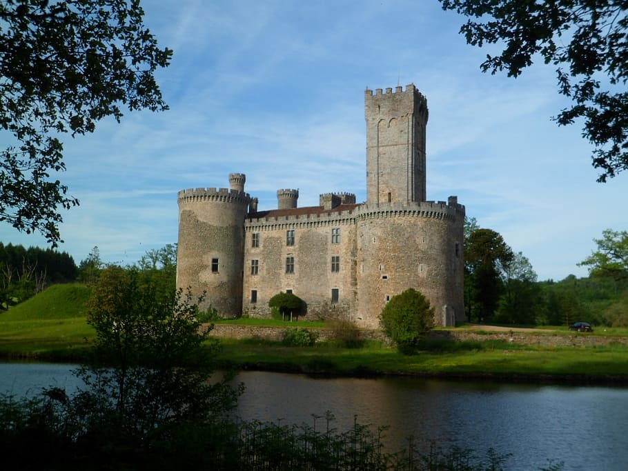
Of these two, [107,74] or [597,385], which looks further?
[597,385]

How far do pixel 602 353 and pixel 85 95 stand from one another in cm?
3018

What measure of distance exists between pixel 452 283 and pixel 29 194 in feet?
114

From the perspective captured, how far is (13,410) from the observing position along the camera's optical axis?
476 inches

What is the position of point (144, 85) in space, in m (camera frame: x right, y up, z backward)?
(-3.47, 3.08, -11.92)

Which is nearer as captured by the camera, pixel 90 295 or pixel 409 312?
pixel 409 312

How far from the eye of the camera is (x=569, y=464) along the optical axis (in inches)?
580

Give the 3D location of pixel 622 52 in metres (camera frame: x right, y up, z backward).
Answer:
(5.29, 3.14, -10.00)

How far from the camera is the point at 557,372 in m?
27.5

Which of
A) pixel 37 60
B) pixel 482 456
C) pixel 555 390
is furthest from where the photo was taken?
pixel 555 390

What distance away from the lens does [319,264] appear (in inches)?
1834

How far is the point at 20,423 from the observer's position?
11172mm

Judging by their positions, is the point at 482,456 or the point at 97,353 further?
the point at 482,456

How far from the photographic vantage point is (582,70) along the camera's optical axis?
10.5 m

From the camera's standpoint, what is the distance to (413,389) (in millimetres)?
24828

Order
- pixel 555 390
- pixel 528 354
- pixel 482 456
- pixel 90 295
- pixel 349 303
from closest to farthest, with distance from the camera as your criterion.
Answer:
pixel 482 456
pixel 555 390
pixel 528 354
pixel 349 303
pixel 90 295

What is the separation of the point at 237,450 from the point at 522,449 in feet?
30.5

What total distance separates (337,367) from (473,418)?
1148 centimetres

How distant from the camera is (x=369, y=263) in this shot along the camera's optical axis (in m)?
41.9

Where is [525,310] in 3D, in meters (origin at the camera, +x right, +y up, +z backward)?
(20.71, -7.37, -57.06)

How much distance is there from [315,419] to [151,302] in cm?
679

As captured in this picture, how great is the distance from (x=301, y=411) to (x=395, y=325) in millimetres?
15545

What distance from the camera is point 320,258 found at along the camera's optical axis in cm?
4662
